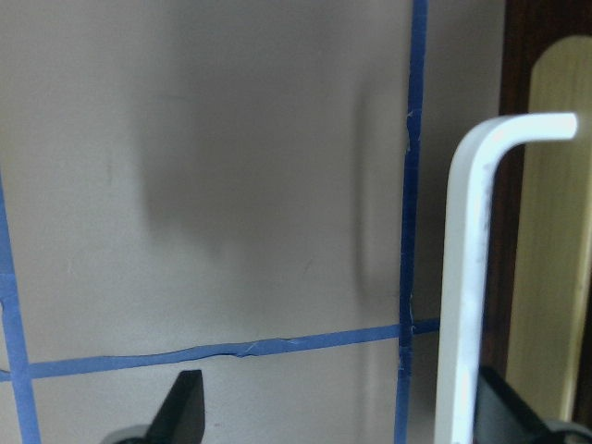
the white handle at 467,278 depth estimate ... 0.16 metres
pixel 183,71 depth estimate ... 0.24 metres
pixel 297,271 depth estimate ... 0.27 metres
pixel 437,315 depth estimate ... 0.30 metres
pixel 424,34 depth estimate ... 0.26 metres
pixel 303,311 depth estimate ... 0.28 metres
